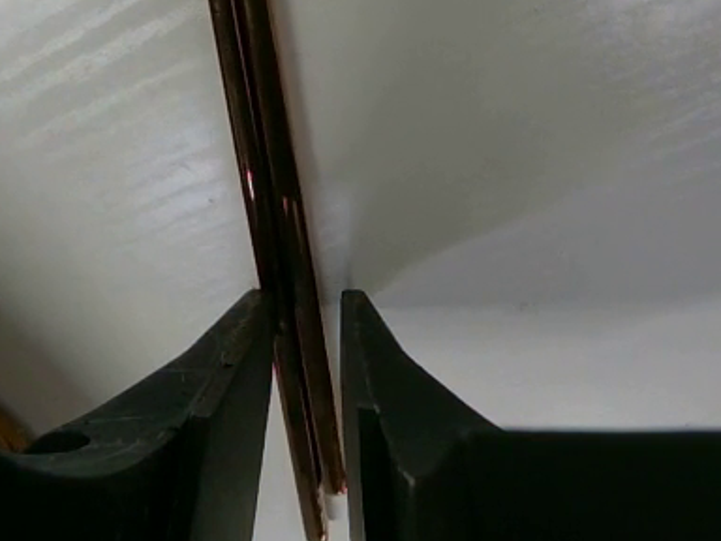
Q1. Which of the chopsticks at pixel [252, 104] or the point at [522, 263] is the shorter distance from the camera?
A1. chopsticks at pixel [252, 104]

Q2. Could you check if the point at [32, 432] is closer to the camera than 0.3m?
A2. Yes.

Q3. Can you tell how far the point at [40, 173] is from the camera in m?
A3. 0.133

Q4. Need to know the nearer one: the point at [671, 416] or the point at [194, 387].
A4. point at [194, 387]

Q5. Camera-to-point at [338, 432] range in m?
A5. 0.179

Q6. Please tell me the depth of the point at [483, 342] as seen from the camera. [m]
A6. 0.163

